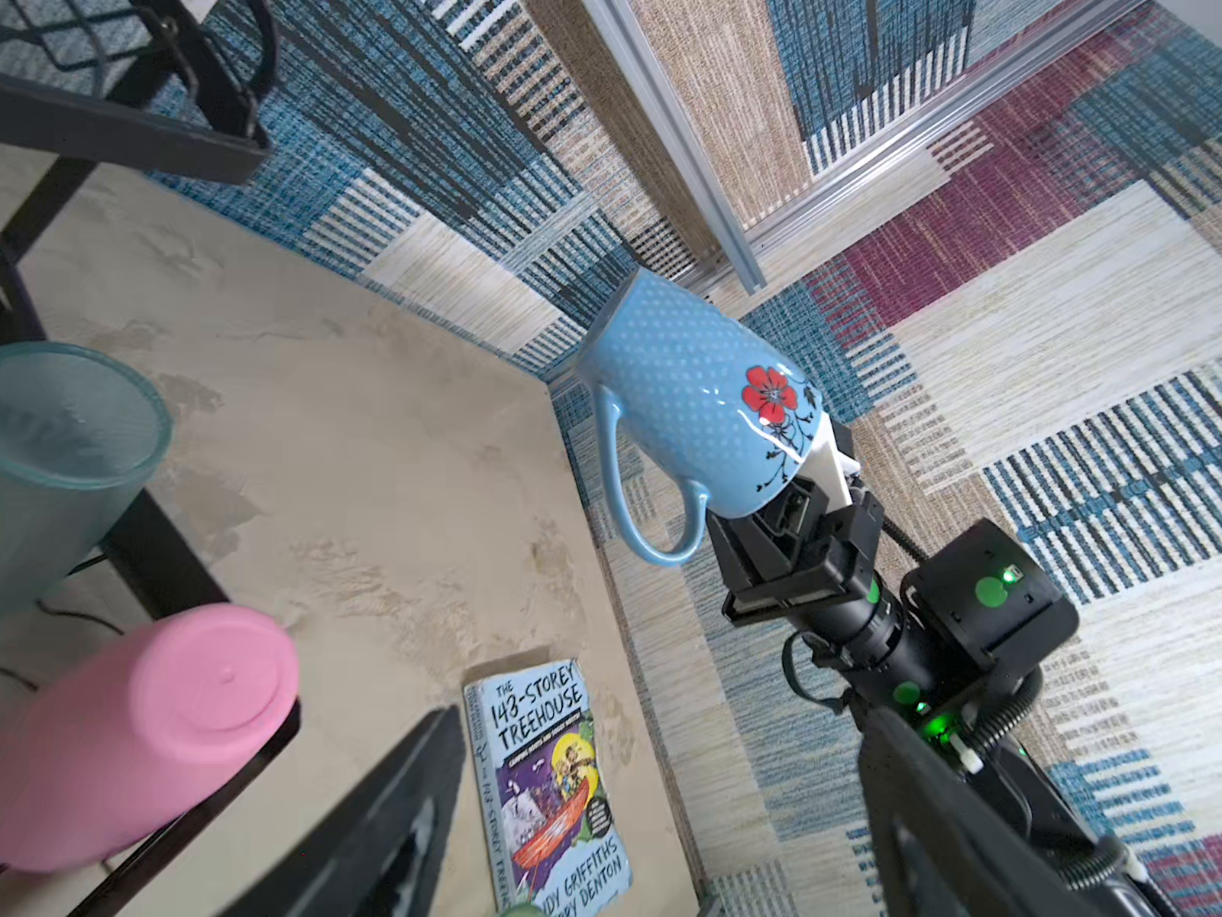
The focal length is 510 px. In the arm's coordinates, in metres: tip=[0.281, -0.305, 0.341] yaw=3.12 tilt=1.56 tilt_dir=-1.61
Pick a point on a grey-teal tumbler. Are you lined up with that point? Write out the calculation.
Grey-teal tumbler: at (60, 415)
Where the gripper would land if lowered straight down: below the picture
Gap right in the picture: about -0.133 m
Gap up in the picture: about 0.111 m
Picture right, in the arm's axes = (cos(yaw), sin(yaw)) = (cos(3.12), sin(3.12)) = (-1.000, 0.022)
Picture up, in the arm's axes = (-sin(yaw), cos(yaw)) = (-0.022, -1.000)
Move = gap right * picture right + gap up * picture up = -0.133 * (-1.000, 0.022) + 0.111 * (-0.022, -1.000) = (0.131, -0.114) m
Target = tip + move = (0.281, -0.305) + (0.131, -0.114) = (0.412, -0.419) m
Length of the move = sqrt(0.131^2 + (-0.114)^2) = 0.174 m
Lined up (within 0.02 m)? 0.174 >= 0.02, so no
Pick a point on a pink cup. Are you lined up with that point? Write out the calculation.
Pink cup: at (142, 730)
Where the gripper would land if lowered straight down: below the picture
Gap right in the picture: about -0.037 m
Gap up in the picture: about 0.056 m
Picture right, in the arm's axes = (cos(yaw), sin(yaw)) = (cos(3.12), sin(3.12)) = (-1.000, 0.022)
Picture up, in the arm's axes = (-sin(yaw), cos(yaw)) = (-0.022, -1.000)
Move = gap right * picture right + gap up * picture up = -0.037 * (-1.000, 0.022) + 0.056 * (-0.022, -1.000) = (0.036, -0.057) m
Target = tip + move = (0.281, -0.305) + (0.036, -0.057) = (0.317, -0.362) m
Length of the move = sqrt(0.036^2 + (-0.057)^2) = 0.067 m
Lined up (within 0.02 m)? 0.067 >= 0.02, so no
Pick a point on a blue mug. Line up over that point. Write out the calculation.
Blue mug: at (717, 406)
Where the gripper would land if lowered straight down: below the picture
Gap right in the picture: about 0.014 m
Gap up in the picture: about 0.144 m
Picture right, in the arm's axes = (cos(yaw), sin(yaw)) = (cos(3.12), sin(3.12)) = (-1.000, 0.022)
Picture up, in the arm's axes = (-sin(yaw), cos(yaw)) = (-0.022, -1.000)
Move = gap right * picture right + gap up * picture up = 0.014 * (-1.000, 0.022) + 0.144 * (-0.022, -1.000) = (-0.017, -0.144) m
Target = tip + move = (0.281, -0.305) + (-0.017, -0.144) = (0.264, -0.449) m
Length of the move = sqrt((-0.017)^2 + (-0.144)^2) = 0.145 m
Already lined up (within 0.02 m)? 0.145 >= 0.02, so no
